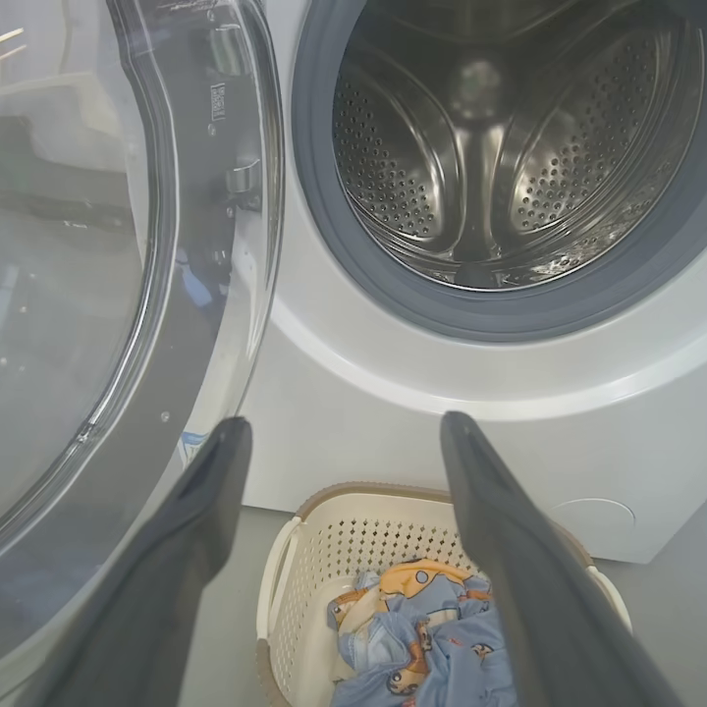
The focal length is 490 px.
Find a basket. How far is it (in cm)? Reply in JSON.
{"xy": [365, 526], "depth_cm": 49.4}
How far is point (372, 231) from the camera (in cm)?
42.9
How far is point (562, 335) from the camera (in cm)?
41.5
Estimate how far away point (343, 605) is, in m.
0.482
